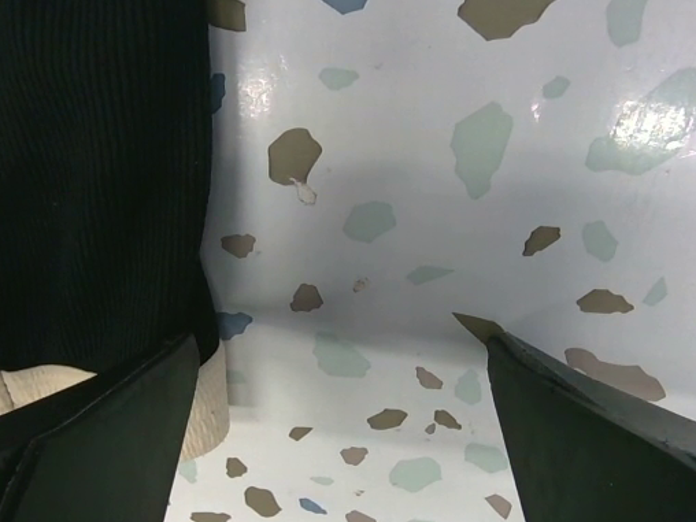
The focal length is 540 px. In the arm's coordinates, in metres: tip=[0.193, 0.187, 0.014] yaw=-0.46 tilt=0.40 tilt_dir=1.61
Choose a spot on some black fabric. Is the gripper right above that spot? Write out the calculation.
Black fabric: at (52, 59)
Where the gripper would land: (346, 325)
Error right in the image ≈ -0.058 m
Error up in the image ≈ 0.074 m
Image right, in the arm's axes = (cos(yaw), sin(yaw)) = (cos(-0.46), sin(-0.46)) = (0.896, -0.444)
Image up, in the arm's axes = (-sin(yaw), cos(yaw)) = (0.444, 0.896)
Move = error right · image right + error up · image up = -0.058 · (0.896, -0.444) + 0.074 · (0.444, 0.896) = (-0.019, 0.092) m
New position = tip + move = (0.193, 0.187) + (-0.019, 0.092) = (0.174, 0.279) m
Distance to move = √((-0.019)² + 0.092²) = 0.094 m
Lined up (within 0.02 m)? 0.094 ≥ 0.02, so no
